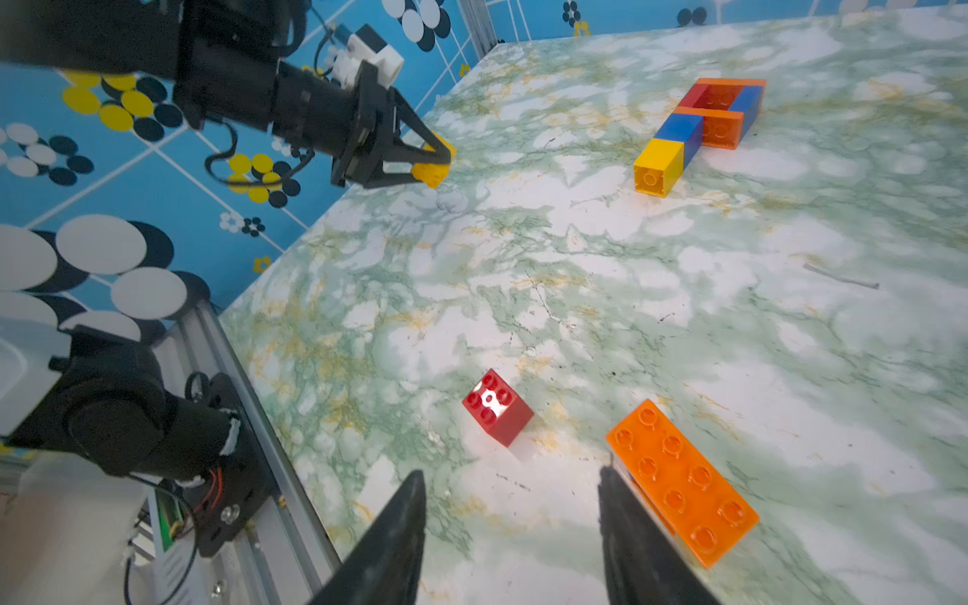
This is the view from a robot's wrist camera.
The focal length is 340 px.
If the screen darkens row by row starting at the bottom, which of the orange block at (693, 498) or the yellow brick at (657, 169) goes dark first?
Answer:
the orange block
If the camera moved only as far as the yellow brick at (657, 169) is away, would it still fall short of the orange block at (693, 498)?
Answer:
no
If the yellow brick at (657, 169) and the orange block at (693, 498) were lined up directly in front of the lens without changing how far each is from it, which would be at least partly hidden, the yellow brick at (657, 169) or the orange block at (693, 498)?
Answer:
the yellow brick
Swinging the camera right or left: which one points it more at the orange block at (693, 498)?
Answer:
right
